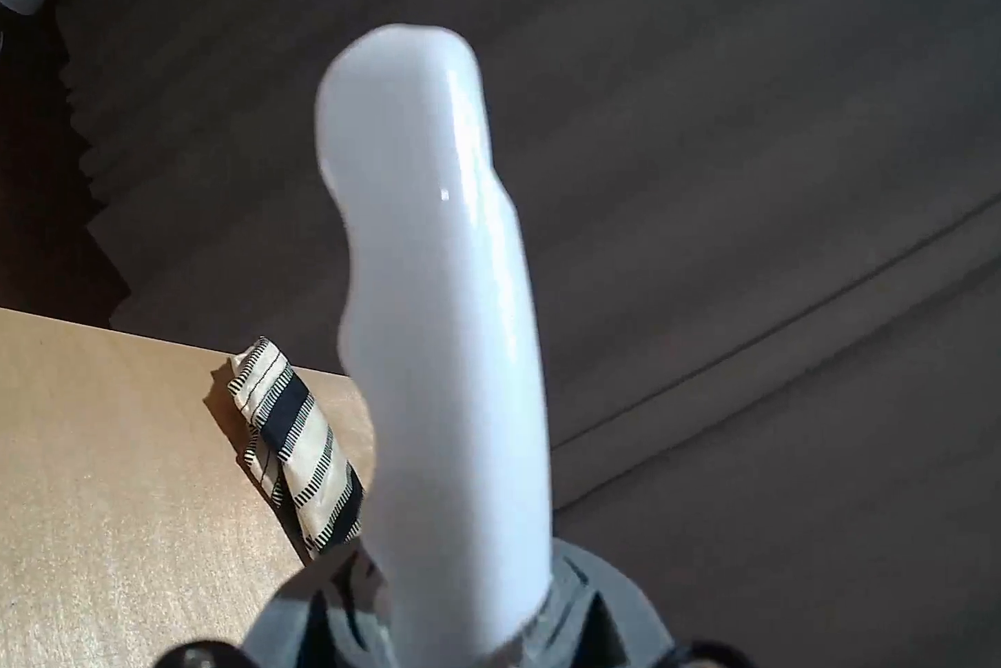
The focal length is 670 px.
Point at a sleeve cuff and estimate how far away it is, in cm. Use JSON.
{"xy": [295, 444], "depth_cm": 29.0}
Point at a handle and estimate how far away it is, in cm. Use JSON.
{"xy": [450, 349], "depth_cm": 8.6}
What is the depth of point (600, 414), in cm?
103.2
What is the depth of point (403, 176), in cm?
8.6
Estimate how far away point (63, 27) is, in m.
1.595
